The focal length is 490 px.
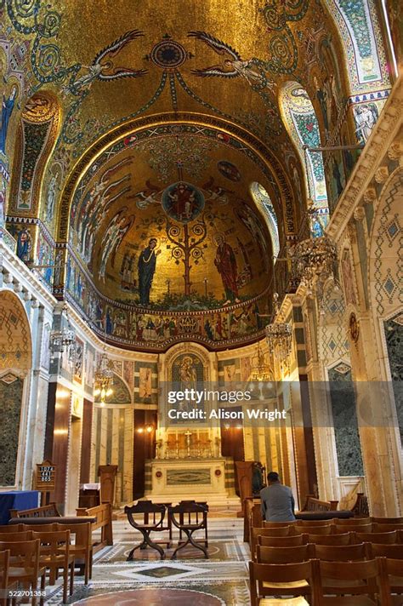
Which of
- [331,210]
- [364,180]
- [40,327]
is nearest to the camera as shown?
[364,180]

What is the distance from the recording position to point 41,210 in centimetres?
1497

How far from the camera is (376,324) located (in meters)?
8.82

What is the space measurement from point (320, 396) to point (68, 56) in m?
11.6

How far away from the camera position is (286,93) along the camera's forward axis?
14.4 meters

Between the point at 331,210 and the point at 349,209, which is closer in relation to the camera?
the point at 349,209

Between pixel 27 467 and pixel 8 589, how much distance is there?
8529 millimetres

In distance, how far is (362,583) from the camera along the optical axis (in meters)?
4.72

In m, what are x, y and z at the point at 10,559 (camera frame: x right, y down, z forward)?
(-2.15, 2.89, 5.52)

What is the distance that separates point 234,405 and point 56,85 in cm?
1448

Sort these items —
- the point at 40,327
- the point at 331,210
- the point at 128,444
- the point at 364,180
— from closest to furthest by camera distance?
the point at 364,180
the point at 331,210
the point at 40,327
the point at 128,444

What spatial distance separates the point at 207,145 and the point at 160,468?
42.3ft

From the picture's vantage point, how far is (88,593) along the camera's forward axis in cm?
659

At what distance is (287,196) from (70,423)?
34.4 feet

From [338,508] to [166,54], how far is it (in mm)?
13267

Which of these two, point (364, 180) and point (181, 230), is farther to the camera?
point (181, 230)

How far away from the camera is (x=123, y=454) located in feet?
67.6

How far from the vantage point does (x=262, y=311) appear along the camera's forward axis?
21.2m

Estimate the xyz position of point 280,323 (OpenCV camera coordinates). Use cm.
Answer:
(240, 63, 1474)

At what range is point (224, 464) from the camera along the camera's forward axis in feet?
66.1

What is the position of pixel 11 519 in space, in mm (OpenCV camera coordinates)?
(-3233, 3681, 8320)

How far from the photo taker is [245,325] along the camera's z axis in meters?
22.1

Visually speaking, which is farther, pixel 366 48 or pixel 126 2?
pixel 126 2
